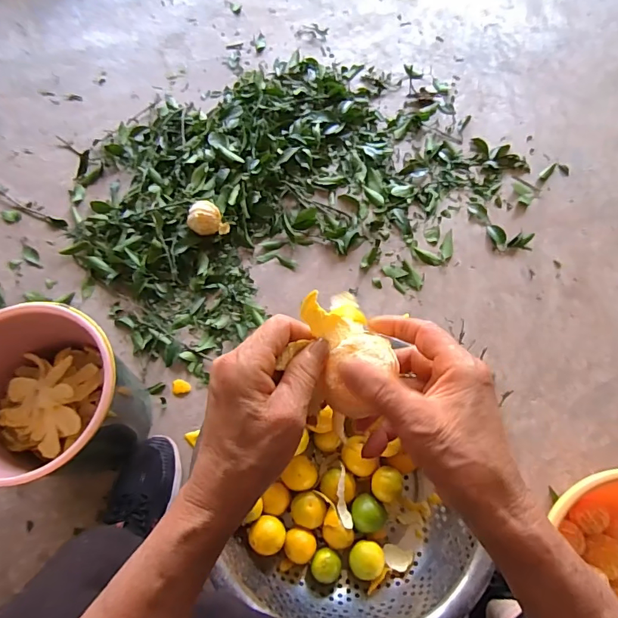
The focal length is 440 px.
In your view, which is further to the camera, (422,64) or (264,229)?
(422,64)

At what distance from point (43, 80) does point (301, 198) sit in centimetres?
68.5

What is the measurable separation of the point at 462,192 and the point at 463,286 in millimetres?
218

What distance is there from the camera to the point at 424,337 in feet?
0.922

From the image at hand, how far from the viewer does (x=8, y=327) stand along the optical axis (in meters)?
0.566

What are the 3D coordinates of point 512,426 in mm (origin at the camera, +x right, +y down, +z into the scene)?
(348, 203, 751)

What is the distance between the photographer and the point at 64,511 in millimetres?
694

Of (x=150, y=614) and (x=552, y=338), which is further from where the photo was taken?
(x=552, y=338)

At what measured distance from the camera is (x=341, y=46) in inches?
43.79

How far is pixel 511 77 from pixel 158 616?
124.3cm

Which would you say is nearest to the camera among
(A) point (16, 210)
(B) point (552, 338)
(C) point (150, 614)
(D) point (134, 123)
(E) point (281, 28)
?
(C) point (150, 614)

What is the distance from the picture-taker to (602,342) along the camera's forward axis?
2.678 ft

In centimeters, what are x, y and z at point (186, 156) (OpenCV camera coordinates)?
(-25.8, -32.1, 94.6)

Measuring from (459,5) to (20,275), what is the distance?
121.3cm

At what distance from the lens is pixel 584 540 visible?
2.124ft

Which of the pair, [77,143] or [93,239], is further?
[77,143]

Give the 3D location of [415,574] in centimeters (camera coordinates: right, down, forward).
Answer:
(15.7, 39.0, 63.7)

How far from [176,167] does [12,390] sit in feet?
1.751

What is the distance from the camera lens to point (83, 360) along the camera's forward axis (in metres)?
0.650

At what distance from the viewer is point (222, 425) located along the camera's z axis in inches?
9.68

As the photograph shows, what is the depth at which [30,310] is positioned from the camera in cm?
57.4

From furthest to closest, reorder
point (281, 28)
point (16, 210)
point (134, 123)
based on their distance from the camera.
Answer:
point (281, 28) → point (134, 123) → point (16, 210)

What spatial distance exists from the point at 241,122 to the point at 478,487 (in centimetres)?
92.8
